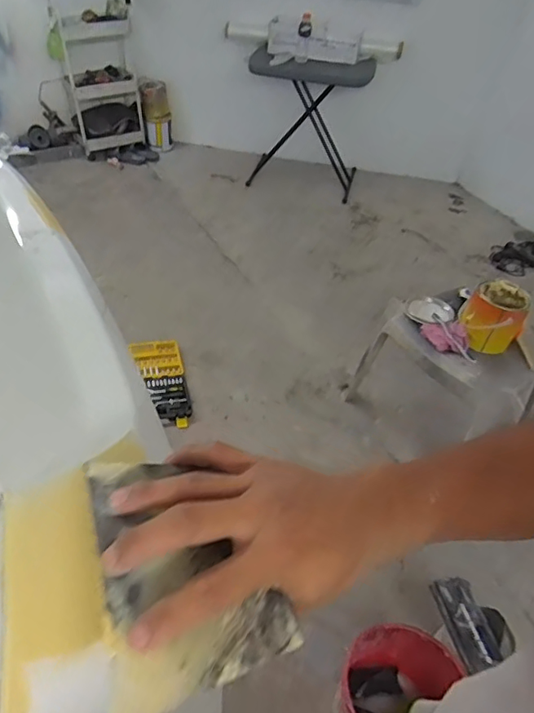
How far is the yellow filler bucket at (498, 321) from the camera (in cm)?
157.7
